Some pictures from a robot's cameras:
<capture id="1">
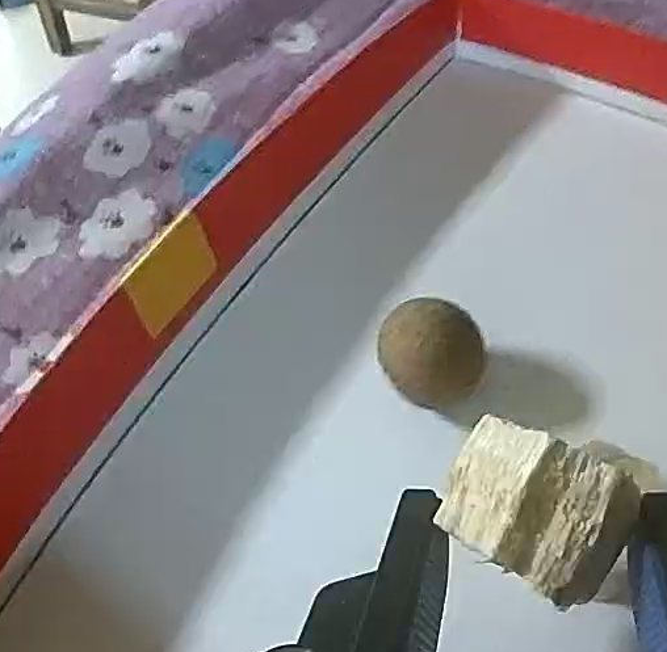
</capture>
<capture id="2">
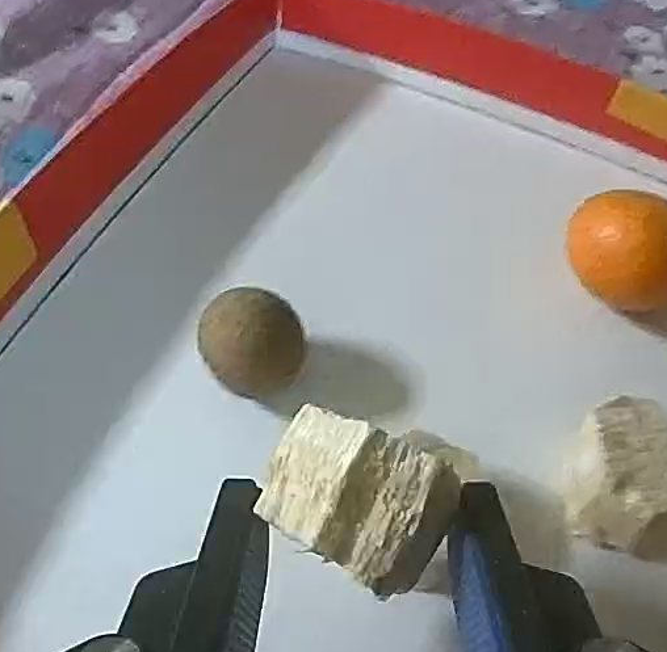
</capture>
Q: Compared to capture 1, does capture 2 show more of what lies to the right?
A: Yes.
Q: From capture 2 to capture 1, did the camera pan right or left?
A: Left.
